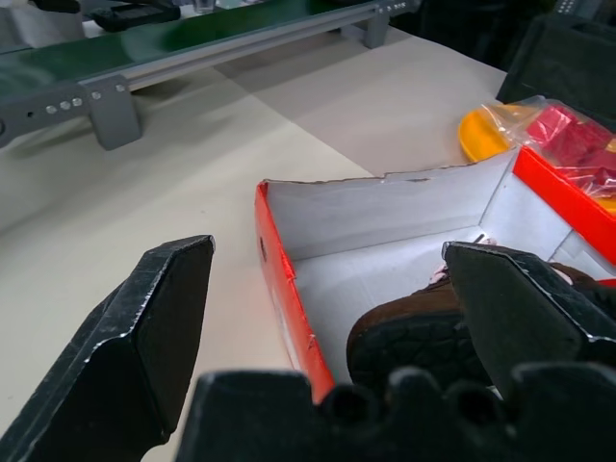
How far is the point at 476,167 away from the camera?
0.289m

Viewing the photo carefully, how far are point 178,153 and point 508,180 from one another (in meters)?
0.310

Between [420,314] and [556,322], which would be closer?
[556,322]

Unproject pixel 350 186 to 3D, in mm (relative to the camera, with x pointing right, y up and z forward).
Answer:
(32, 31, 262)

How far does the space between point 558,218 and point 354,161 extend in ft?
0.654

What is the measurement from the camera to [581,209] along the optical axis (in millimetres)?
246

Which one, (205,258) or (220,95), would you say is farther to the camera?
(220,95)

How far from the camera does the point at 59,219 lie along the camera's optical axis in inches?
12.25

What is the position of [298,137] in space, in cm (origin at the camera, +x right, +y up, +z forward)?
(-0.6, 10.7, 43.0)

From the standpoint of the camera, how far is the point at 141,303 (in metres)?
0.063

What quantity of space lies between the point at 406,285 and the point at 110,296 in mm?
247

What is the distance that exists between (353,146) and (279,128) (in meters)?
0.089

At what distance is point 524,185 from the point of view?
28.7 cm

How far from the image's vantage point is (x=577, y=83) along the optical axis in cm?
42.2

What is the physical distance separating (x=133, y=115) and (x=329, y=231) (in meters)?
0.259

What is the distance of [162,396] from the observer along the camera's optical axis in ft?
0.211

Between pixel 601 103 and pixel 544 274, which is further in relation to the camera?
pixel 601 103

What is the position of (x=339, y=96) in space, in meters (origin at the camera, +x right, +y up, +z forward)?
(0.046, 0.178, 0.501)

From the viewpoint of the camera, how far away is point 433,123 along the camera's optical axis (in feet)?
1.545

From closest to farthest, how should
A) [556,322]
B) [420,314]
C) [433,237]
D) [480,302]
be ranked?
[556,322], [480,302], [420,314], [433,237]

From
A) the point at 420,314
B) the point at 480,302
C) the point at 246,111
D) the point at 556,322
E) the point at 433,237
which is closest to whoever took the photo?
the point at 556,322

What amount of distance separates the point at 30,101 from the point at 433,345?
370 millimetres

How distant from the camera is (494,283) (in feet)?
0.266
